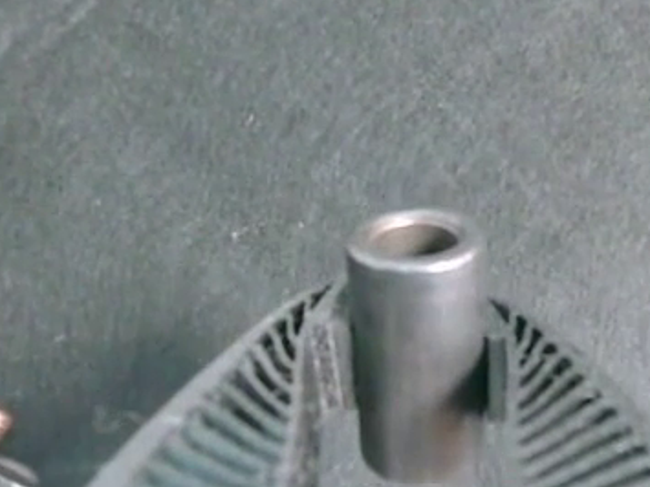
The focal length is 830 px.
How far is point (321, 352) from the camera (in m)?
0.116
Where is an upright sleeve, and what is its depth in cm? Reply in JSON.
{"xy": [416, 337], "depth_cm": 11.6}
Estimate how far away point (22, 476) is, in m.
0.183
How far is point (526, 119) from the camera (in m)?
0.220
